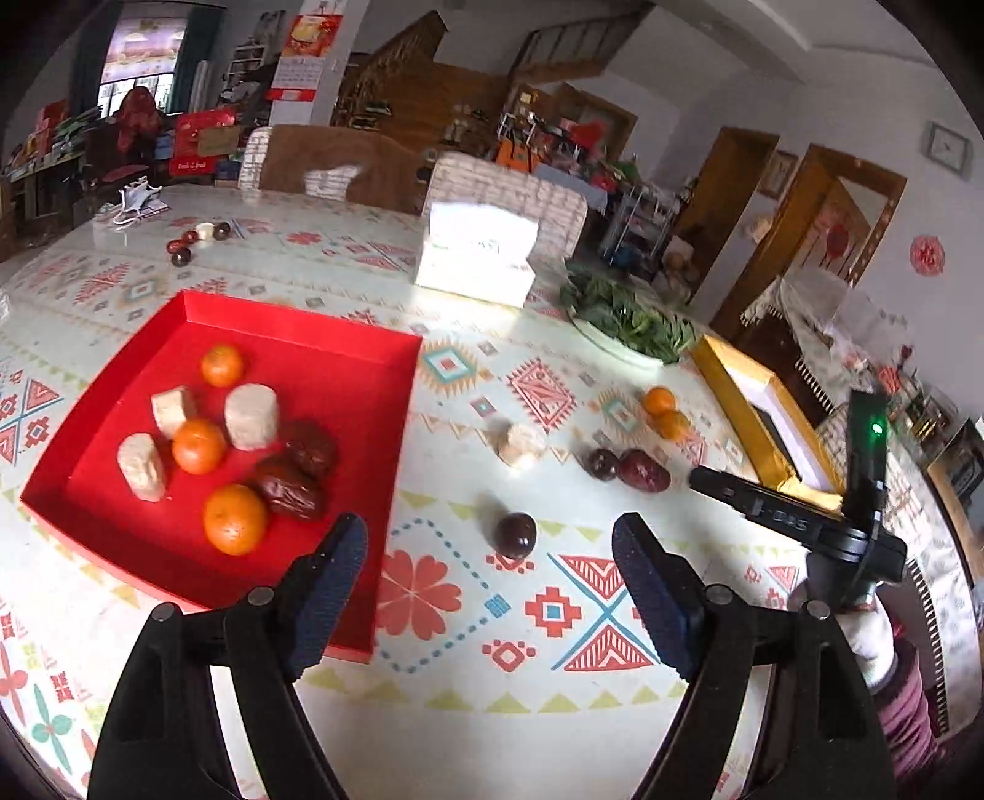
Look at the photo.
1. How much jaw opening does the dark round fruit seen at <514, 537> require?
A) 2.5 cm
B) 16.0 cm
C) 4.7 cm
D) 8.7 cm
A) 2.5 cm
2. Between the orange seen at <234, 517> and the dark round fruit seen at <514, 537>, which is nearer the lens?
A) the orange
B) the dark round fruit
A) the orange
3. How much distance separates the camera from the white tissue box seen at <462, 271>?
A) 41.4 cm
B) 74.1 cm
A) 41.4 cm
4. How far from the camera would you say the red tray seen at <339, 373> is?
A) 28.0 cm
B) 42.6 cm
C) 64.9 cm
D) 18.4 cm
A) 28.0 cm
